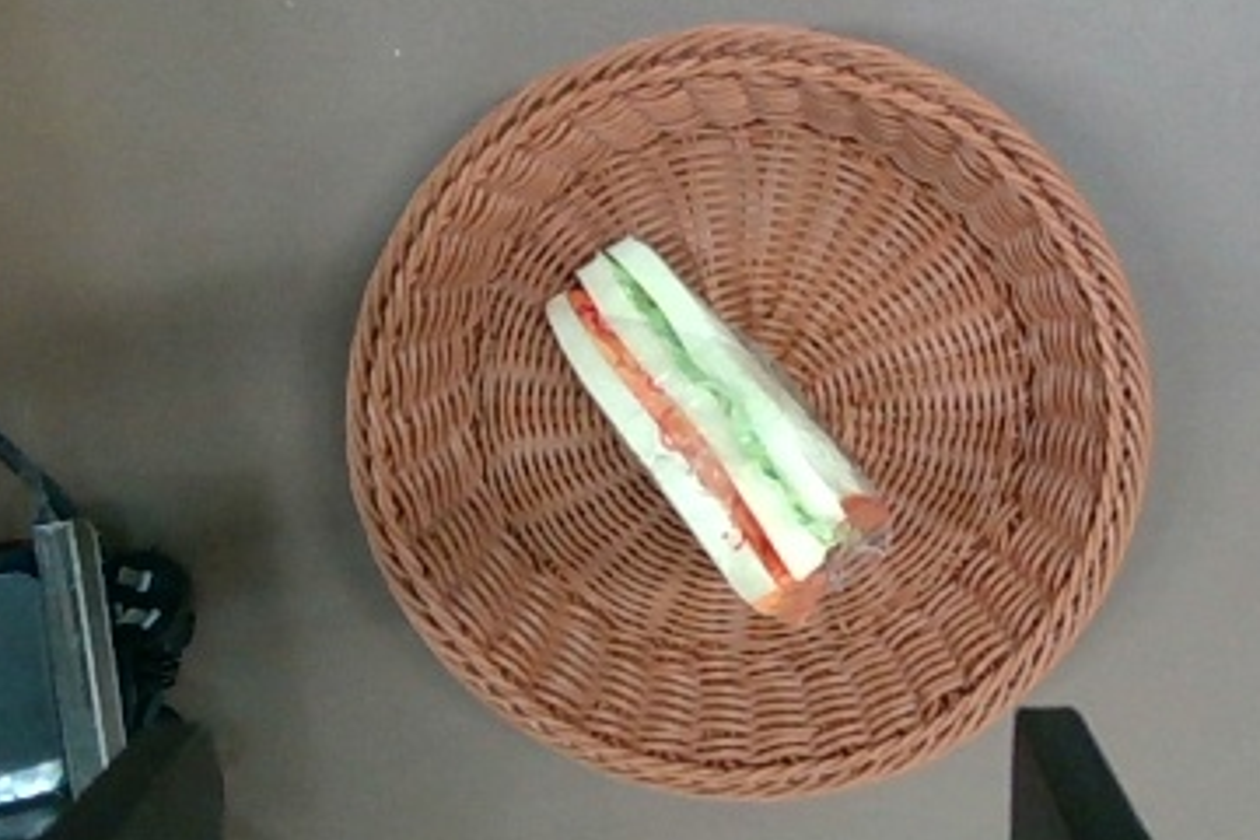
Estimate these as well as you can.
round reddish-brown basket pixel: (484, 502)
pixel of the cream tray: Not in the image.
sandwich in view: Yep.
